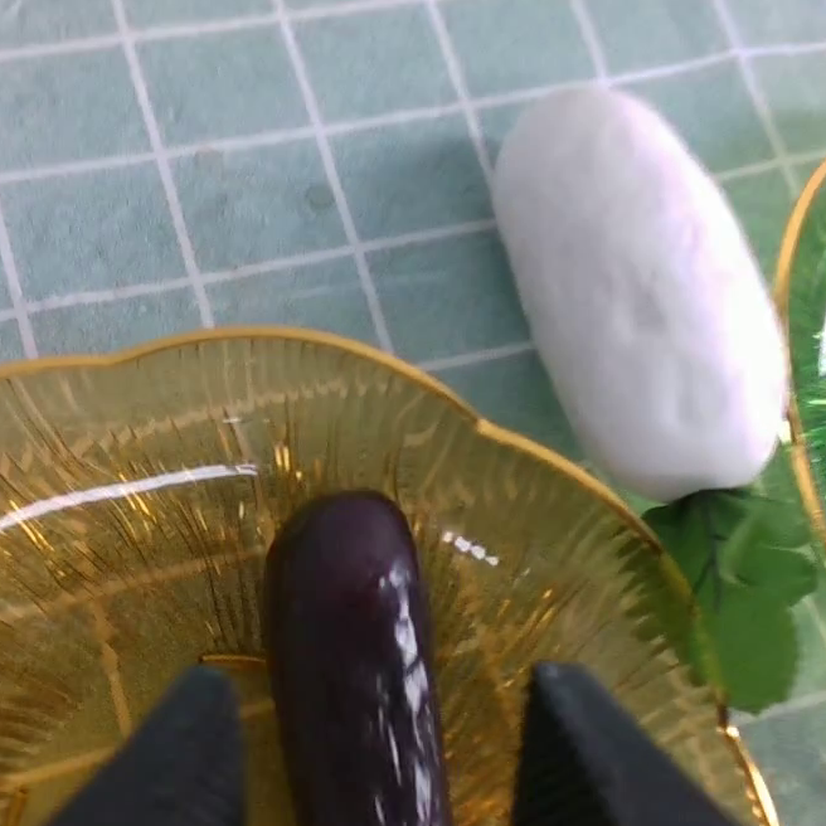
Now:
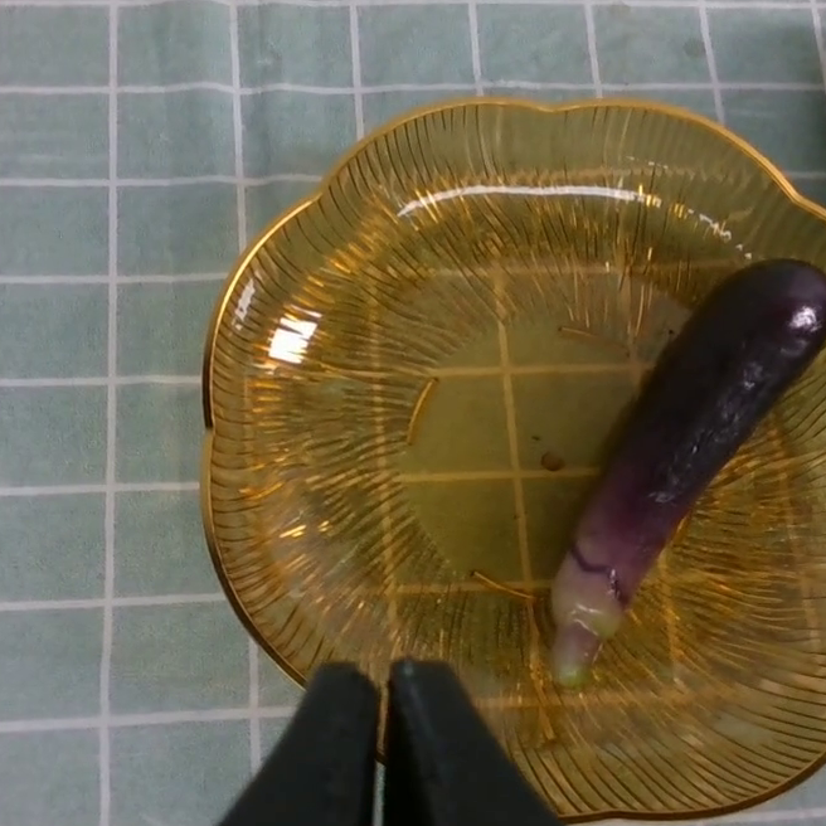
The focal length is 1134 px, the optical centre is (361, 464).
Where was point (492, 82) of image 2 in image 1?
[41, 302]
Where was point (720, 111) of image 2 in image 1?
[369, 284]
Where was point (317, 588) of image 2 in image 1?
out of view
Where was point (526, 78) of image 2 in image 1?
[91, 284]
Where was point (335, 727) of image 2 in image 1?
on the gripper
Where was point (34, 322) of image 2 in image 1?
out of view
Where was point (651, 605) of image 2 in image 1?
out of view
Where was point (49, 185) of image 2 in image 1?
out of view
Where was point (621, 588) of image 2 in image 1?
out of view
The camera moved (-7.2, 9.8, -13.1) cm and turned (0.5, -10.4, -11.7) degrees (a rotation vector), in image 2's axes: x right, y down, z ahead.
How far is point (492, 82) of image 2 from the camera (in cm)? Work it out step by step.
Match in image 1: (41, 302)
Lens distortion: small
Without the rotation = (41, 302) rotated by (-0.5, 10.4, 11.7) degrees = (290, 278)
Shift in x = 290 − 492 = -202 px
Pixels from centre = 290 − 361 = -71 px
Depth = (focal length × move right − pixels from centre × move ahead) / shift = (1134 × (-7.2) − (-71) × (-13.1)) / (-202) = (-8164.8 − 930.1) / (-202) = -9094.9 / (-202) = 45.0 cm
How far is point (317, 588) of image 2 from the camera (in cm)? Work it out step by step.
Match in image 1: out of view, so can't triangulate
Estimated depth ≈ 37.6 cm
